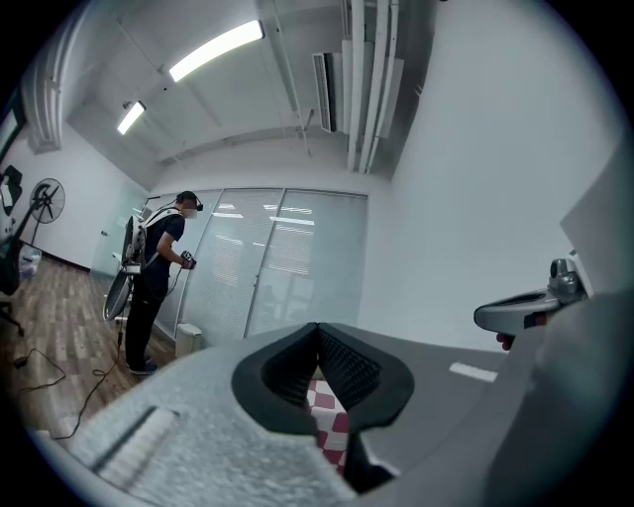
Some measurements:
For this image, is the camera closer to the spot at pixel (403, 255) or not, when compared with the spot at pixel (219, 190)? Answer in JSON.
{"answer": true}
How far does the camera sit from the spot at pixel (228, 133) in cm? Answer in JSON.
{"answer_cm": 200}
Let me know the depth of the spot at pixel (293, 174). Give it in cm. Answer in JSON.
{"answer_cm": 195}
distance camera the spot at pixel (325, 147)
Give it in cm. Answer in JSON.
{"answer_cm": 208}
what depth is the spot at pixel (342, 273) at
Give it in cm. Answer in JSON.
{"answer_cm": 147}
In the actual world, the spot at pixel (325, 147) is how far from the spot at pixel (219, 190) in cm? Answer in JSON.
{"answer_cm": 183}
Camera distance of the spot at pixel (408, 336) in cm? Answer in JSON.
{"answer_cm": 81}
